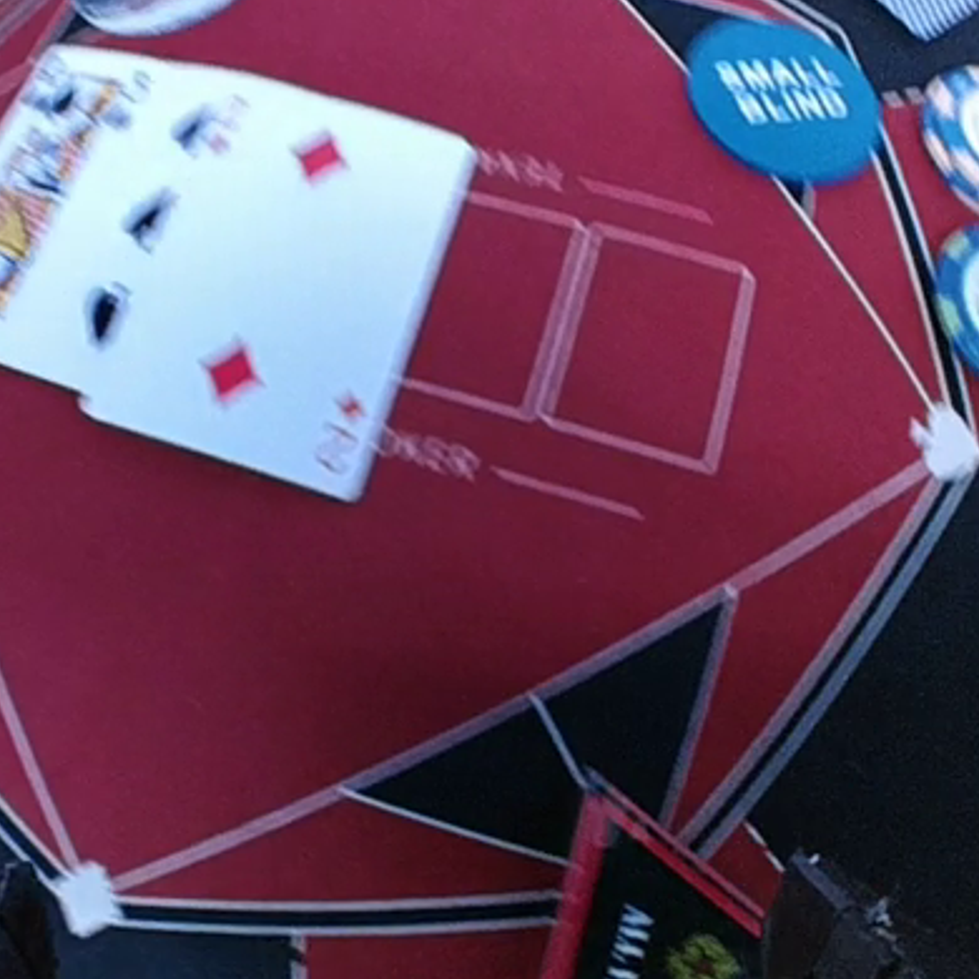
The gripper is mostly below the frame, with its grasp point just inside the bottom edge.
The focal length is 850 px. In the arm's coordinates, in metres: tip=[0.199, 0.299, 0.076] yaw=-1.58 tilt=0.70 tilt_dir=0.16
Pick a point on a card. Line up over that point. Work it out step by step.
Card: pixel (272, 294)
Spot straight below the gripper: (462, 851)
Error right in the picture ≈ -0.035 m
Error up in the picture ≈ 0.111 m
Picture right, in the arm's axes = (cos(yaw), sin(yaw)) = (cos(-1.58), sin(-1.58)) = (-0.009, -1.000)
Picture up, in the arm's axes = (-sin(yaw), cos(yaw)) = (1.000, -0.009)
Move = error right × picture right + error up × picture up = -0.035 × (-0.009, -1.000) + 0.111 × (1.000, -0.009) = (0.111, 0.034) m
New position = tip + move = (0.199, 0.299) + (0.111, 0.034) = (0.310, 0.333) m
Length of the move = √(0.111² + 0.034²) = 0.116 m
Lined up before the move (within 0.02 m)? 0.116 ≥ 0.02, so no
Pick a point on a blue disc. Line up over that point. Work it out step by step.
Blue disc: pixel (774, 91)
Spot straight below the gripper: (462, 851)
Error right in the picture ≈ 0.081 m
Error up in the picture ≈ 0.160 m
Picture right, in the arm's axes = (cos(yaw), sin(yaw)) = (cos(-1.58), sin(-1.58)) = (-0.009, -1.000)
Picture up, in the arm's axes = (-sin(yaw), cos(yaw)) = (1.000, -0.009)
Move = error right × picture right + error up × picture up = 0.081 × (-0.009, -1.000) + 0.160 × (1.000, -0.009) = (0.159, -0.082) m
New position = tip + move = (0.199, 0.299) + (0.159, -0.082) = (0.358, 0.217) m
Length of the move = √(0.159² + (-0.082)²) = 0.179 m
Lined up before the move (within 0.02 m)? 0.179 ≥ 0.02, so no
